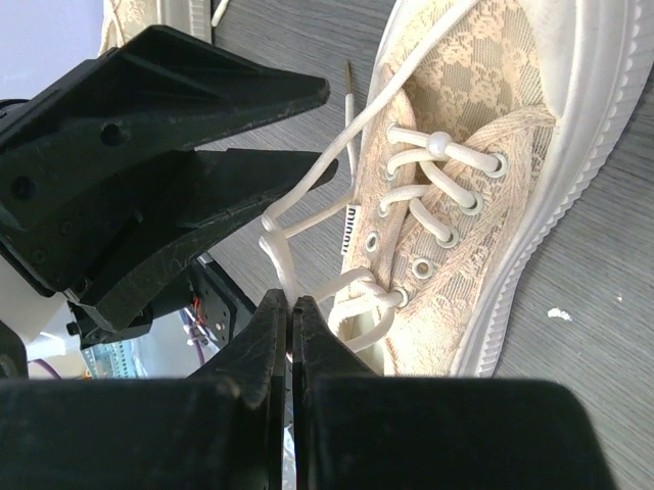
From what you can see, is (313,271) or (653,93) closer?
(653,93)

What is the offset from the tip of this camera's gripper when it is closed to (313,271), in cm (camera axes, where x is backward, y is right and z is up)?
(-20.1, 0.1, -0.3)

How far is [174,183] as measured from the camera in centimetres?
20.3

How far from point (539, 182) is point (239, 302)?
35.2 centimetres

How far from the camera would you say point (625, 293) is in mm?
187

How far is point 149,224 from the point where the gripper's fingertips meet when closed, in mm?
80

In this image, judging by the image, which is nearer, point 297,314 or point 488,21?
point 297,314

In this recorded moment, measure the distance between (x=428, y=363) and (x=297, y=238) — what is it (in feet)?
0.59

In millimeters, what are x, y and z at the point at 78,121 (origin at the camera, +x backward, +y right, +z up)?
(-142, -83, 41)

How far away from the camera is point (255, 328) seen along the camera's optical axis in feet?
0.34

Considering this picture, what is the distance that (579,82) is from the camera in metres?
0.14

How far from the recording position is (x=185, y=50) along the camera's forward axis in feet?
0.58

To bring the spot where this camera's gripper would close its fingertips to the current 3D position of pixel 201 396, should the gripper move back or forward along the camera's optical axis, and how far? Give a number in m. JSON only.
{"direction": "back", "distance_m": 0.116}

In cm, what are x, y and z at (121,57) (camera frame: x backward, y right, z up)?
(-16.6, -8.0, 7.3)

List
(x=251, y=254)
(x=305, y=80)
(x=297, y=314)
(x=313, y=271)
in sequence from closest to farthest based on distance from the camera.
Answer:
(x=297, y=314), (x=305, y=80), (x=313, y=271), (x=251, y=254)

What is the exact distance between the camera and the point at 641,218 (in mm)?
176

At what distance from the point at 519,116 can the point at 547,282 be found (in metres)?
0.09

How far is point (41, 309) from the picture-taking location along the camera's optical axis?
6.57 inches

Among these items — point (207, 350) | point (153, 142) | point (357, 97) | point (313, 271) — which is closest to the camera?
point (153, 142)

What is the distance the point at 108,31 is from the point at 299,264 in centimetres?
24.2

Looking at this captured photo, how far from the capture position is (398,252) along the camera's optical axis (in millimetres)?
188

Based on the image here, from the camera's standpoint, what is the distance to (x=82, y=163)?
5.53 inches

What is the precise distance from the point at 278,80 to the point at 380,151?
5.5 cm

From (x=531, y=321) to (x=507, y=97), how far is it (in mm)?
115

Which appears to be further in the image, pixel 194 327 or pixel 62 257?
pixel 194 327

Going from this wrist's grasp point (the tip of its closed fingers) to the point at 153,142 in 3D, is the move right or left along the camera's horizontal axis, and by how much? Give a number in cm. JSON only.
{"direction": "left", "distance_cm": 4.8}

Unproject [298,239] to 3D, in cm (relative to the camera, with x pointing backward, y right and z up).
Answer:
(-35.3, -2.3, 0.4)
